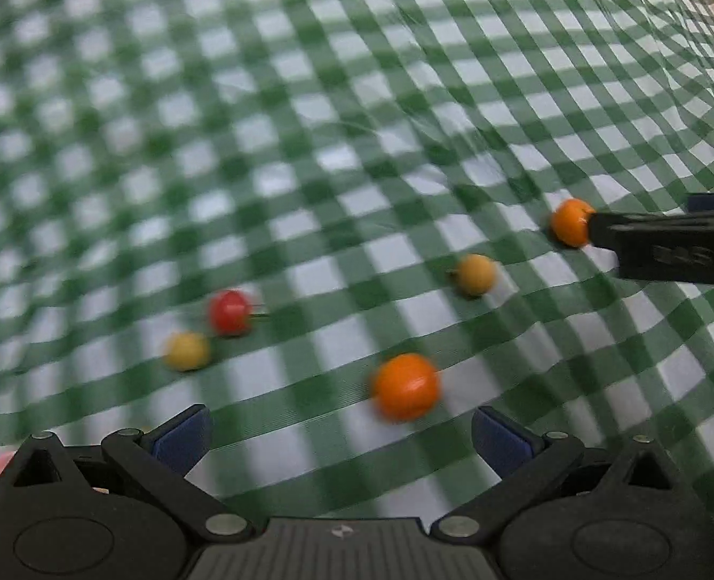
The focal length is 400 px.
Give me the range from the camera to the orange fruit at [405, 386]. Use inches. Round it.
The orange fruit at [405, 386] sits about 8 inches away.
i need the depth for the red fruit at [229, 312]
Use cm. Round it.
Somewhere near 25 centimeters.
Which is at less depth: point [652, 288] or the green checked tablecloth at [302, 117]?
Going with point [652, 288].
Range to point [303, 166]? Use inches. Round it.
The camera is 14 inches from point [303, 166].
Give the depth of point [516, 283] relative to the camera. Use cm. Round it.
I'd say 27 centimeters.
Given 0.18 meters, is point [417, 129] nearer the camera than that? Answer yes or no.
No
